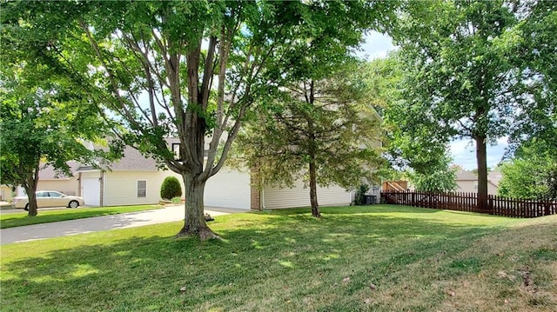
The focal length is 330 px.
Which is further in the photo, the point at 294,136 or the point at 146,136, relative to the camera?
the point at 294,136

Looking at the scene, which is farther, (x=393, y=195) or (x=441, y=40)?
(x=393, y=195)

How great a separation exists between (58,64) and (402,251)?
809 cm

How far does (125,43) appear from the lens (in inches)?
312

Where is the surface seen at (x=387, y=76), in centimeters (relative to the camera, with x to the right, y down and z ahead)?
(695, -504, 2106)

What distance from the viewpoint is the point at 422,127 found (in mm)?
17406

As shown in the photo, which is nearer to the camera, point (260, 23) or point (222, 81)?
point (260, 23)

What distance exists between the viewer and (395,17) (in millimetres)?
6641

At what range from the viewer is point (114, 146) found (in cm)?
874

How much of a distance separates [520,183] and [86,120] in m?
23.6

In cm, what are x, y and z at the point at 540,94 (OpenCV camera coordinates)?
(1143, -270, 1448)

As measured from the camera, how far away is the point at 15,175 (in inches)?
636

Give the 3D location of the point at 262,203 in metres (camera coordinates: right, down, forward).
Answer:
(-0.81, 2.40, 16.58)

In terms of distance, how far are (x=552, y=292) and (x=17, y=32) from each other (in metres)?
8.28

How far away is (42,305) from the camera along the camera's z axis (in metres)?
4.48

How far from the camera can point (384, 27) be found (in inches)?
275

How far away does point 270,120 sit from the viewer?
10281 millimetres

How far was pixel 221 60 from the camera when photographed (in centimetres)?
767

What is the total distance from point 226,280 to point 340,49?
555cm

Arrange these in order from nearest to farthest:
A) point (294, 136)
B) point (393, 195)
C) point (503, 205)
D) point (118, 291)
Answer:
point (118, 291) → point (294, 136) → point (503, 205) → point (393, 195)

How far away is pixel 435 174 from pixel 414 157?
9092mm

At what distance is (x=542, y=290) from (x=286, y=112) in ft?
32.7

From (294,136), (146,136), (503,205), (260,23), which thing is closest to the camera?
(260,23)
